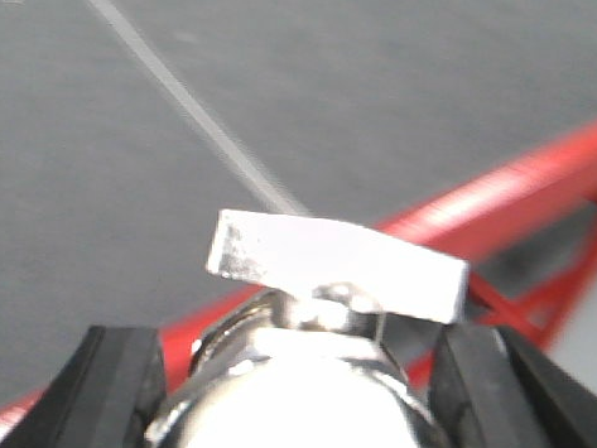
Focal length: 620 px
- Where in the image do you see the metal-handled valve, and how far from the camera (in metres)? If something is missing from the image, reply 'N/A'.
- (312,417), 0.084 m
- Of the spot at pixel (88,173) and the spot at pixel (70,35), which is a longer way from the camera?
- I'd go with the spot at pixel (70,35).
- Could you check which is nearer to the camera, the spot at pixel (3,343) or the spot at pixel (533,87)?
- Should be the spot at pixel (3,343).
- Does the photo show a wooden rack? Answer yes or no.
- No
